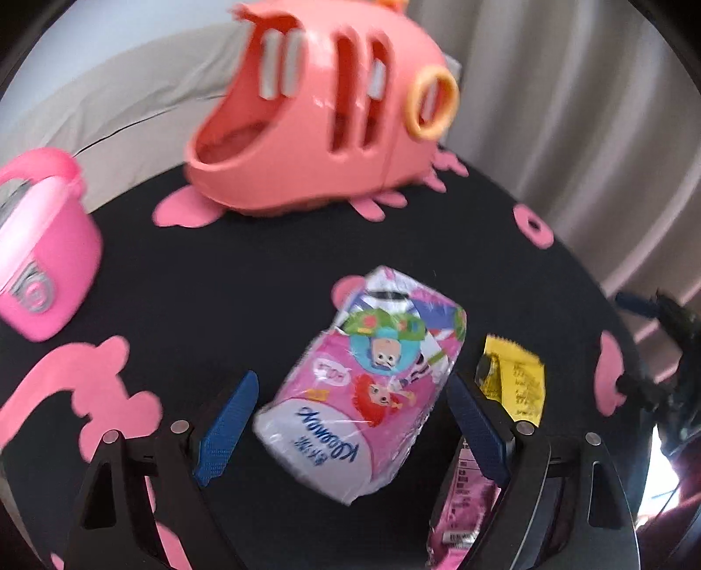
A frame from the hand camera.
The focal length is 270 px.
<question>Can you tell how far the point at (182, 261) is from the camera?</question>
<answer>15.1 centimeters</answer>
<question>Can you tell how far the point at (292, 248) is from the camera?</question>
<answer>17.0 centimeters</answer>
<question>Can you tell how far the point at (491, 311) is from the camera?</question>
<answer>16.7 centimeters</answer>
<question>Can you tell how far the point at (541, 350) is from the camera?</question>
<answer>15.6 centimeters</answer>
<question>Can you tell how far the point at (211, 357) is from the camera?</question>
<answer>12.5 centimeters</answer>
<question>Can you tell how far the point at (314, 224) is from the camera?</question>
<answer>18.4 centimeters</answer>
